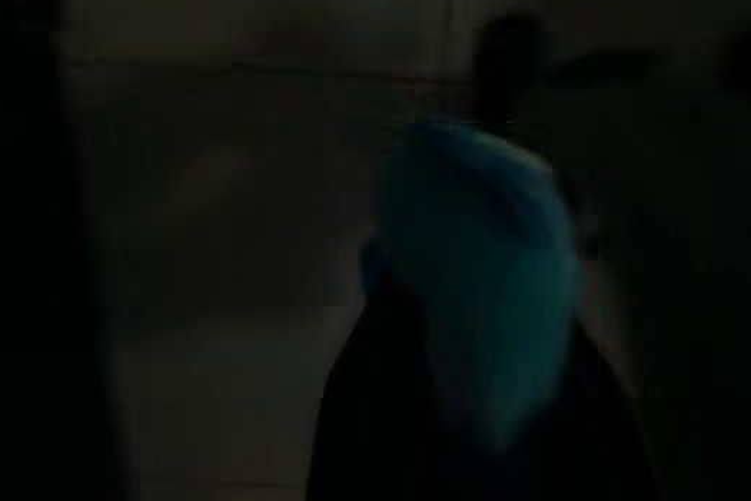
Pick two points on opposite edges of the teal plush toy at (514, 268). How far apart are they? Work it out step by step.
Actual span: about 2.0 cm
Endpoints: (421, 302), (573, 247)
Span in pixels = sqrt((573 - 421)^2 + (302 - 247)^2) = 162 px
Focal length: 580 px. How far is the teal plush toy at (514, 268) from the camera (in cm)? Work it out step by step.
Depth = focal length * actual span / span in pixels = 580 * 2.0 / 162 = 7.2 cm
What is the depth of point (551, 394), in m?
0.07
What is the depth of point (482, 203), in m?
0.07
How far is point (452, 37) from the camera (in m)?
0.57
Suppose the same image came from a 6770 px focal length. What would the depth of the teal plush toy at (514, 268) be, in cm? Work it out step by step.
Depth = focal length * actual span / span in pixels = 6770 * 2.0 / 162 = 83.6 cm
